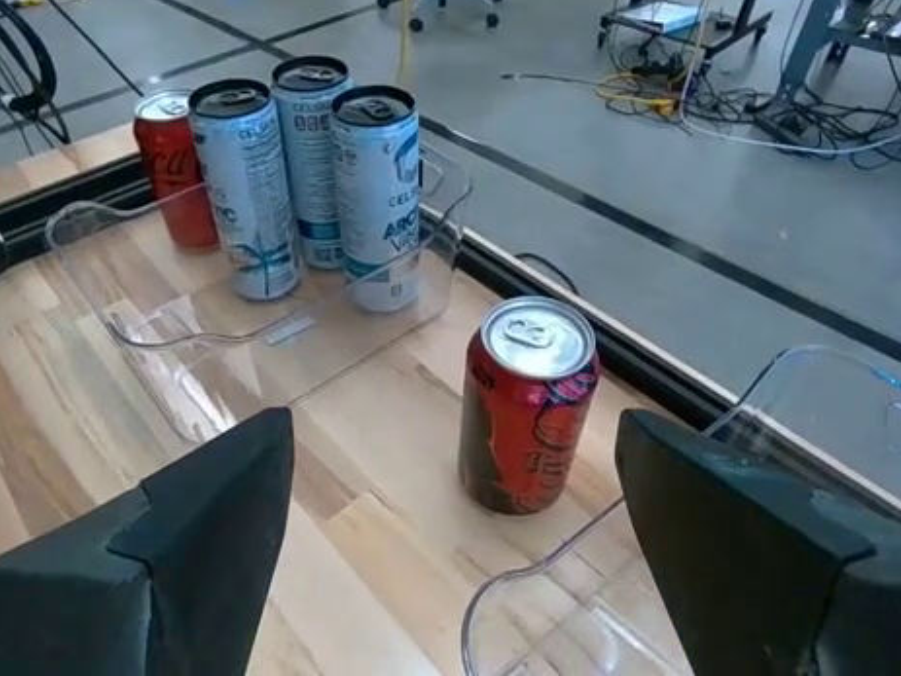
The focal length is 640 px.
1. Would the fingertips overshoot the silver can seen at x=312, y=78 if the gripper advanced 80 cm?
yep
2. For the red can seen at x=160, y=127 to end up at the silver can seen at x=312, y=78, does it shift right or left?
right
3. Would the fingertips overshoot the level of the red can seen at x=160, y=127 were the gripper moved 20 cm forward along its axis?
nope
